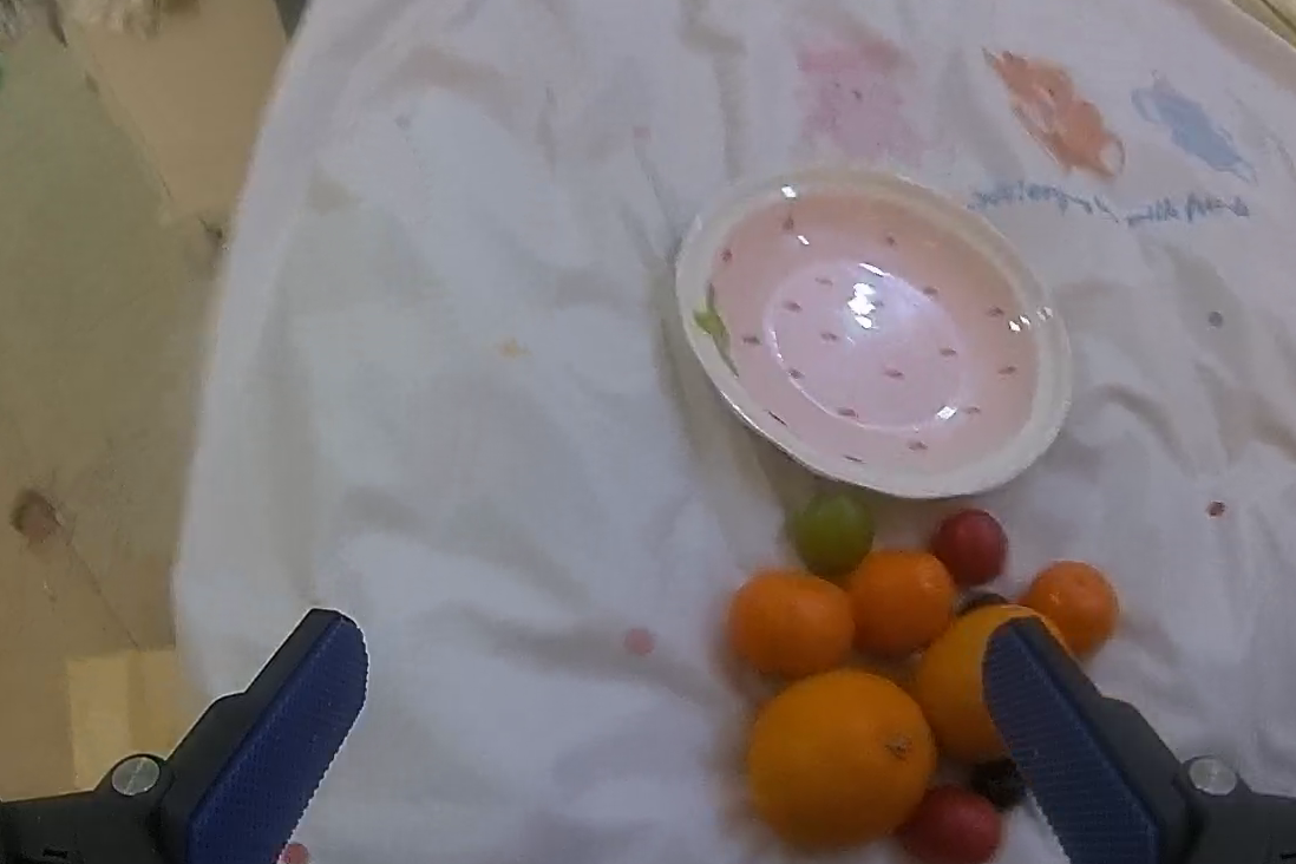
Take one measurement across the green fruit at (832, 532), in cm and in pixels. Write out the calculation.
True size ≈ 3.1 cm
Endpoints: (807, 504), (859, 562)
Size in pixels = √((859 - 807)² + (562 - 504)²) = 78 px
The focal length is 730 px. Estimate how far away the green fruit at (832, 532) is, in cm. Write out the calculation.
Distance from the camera = focal length · true size / size in pixels = 730 · 3.1 / 78 = 29.0 cm
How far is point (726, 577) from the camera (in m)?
0.276
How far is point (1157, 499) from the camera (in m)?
0.305
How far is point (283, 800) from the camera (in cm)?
7.4
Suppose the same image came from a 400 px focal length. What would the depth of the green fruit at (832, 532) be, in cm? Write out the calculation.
Distance from the camera = focal length · true size / size in pixels = 400 · 3.1 / 78 = 15.9 cm
